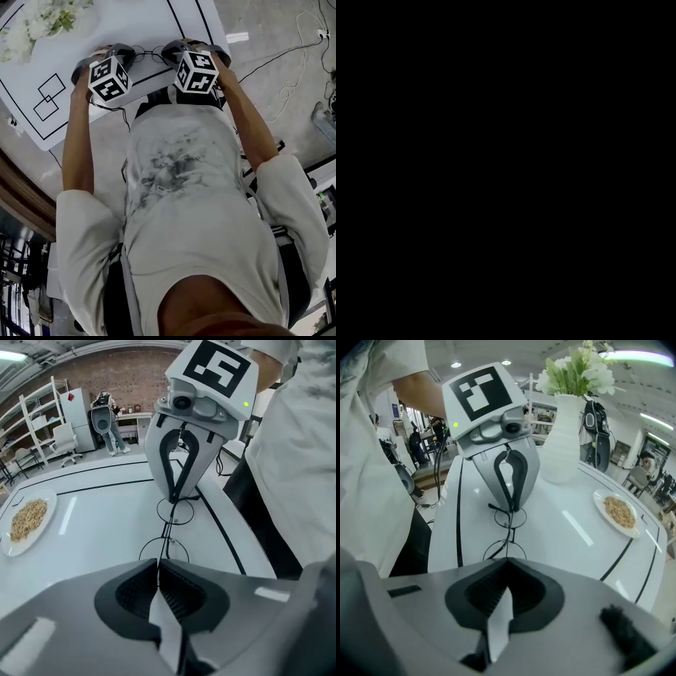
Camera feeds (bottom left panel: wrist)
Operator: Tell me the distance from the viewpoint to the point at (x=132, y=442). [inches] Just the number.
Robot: 100.7
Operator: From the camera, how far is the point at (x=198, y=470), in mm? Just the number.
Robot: 129
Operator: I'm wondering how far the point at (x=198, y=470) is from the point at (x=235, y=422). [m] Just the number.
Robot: 0.078
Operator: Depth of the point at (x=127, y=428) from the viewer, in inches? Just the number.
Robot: 94.1
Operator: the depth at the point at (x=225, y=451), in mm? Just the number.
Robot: 2676
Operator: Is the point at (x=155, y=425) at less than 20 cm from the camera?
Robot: Yes
